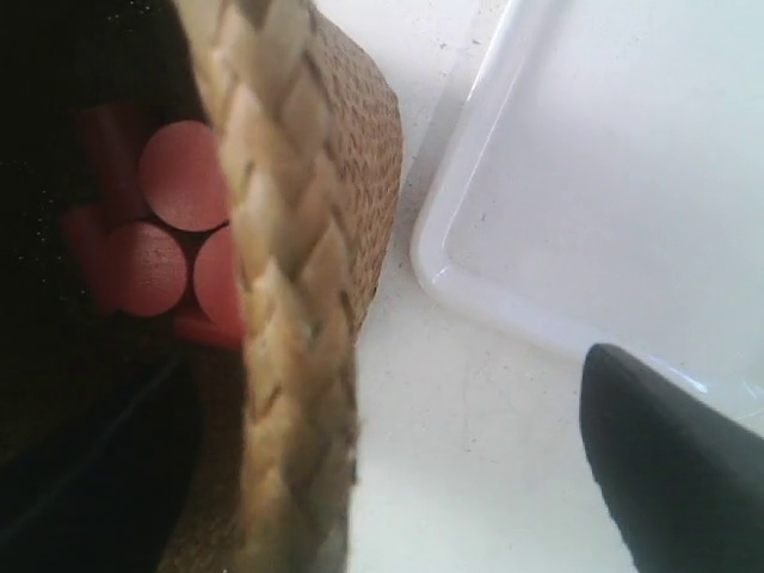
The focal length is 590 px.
Input: The white tray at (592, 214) is to the right of the end effector, true?
(A) Yes
(B) No
Output: A
Input: Tell me the along-axis distance from the gripper's tips to the white tray.
(A) 178 mm
(B) 854 mm
(C) 300 mm
(D) 506 mm
Output: A
